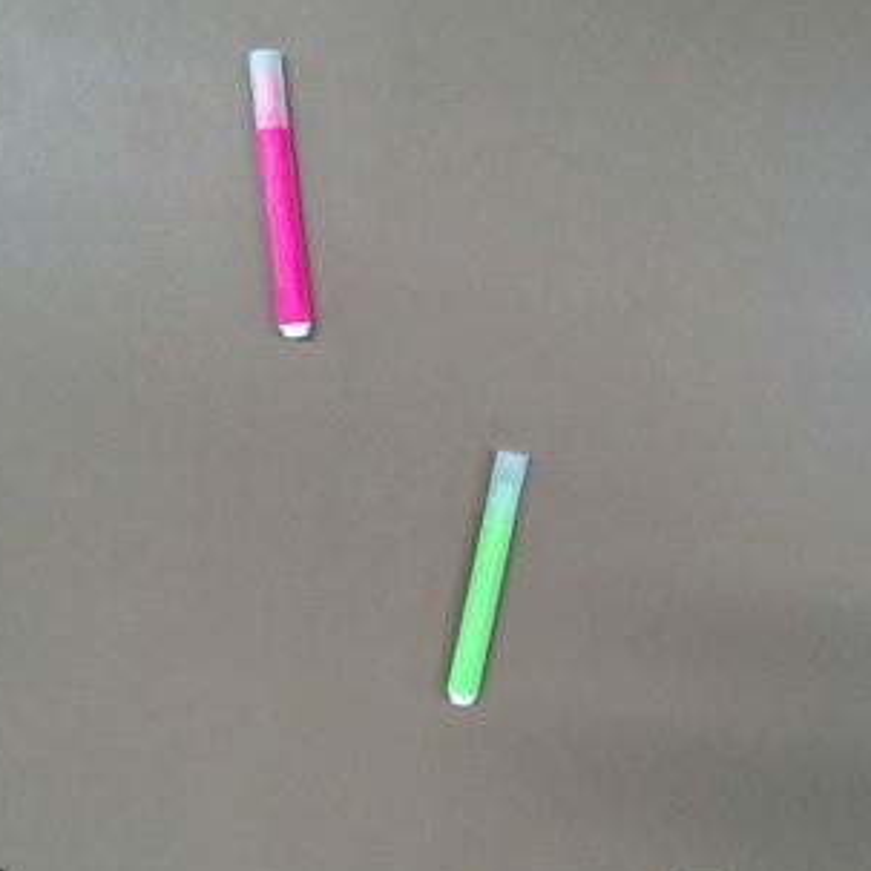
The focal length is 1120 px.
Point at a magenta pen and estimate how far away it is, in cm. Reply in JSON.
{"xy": [283, 199], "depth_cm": 53.0}
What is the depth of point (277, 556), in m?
0.566
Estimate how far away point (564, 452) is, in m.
0.556
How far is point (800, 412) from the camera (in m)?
0.552
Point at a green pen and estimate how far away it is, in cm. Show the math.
Position in the image: (490, 579)
Endpoints: (460, 706), (512, 452)
Size in pixels = √((512 − 460)² + (706 − 452)²) = 259 px
Physical size ≈ 13.2 cm
Distance = focal length × physical size ÷ size in pixels = 1120 × 13.2 ÷ 259 = 57.1 cm
